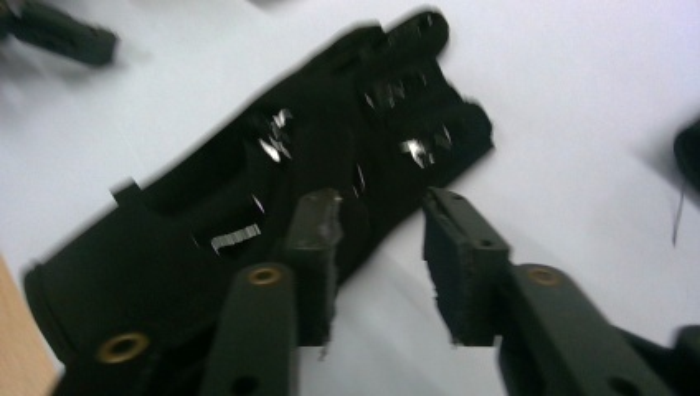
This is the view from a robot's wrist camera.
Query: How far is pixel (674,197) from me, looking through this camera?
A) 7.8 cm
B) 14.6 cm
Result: B
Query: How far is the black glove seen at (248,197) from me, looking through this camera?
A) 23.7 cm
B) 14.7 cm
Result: B
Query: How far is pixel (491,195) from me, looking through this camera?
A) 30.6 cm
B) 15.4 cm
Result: B
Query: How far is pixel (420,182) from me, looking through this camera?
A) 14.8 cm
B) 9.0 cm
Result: A
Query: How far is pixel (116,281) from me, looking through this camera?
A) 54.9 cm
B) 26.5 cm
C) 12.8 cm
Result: C
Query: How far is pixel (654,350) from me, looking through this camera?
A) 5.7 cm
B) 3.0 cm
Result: A
